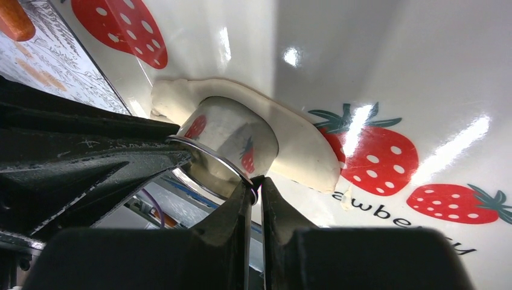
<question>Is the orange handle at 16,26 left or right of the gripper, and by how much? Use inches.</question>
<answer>6.0 left</answer>
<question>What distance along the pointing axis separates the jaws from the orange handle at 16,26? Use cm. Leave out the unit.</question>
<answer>8.3</answer>
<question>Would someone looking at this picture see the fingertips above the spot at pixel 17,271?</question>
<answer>yes</answer>
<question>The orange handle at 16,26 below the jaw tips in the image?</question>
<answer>no</answer>
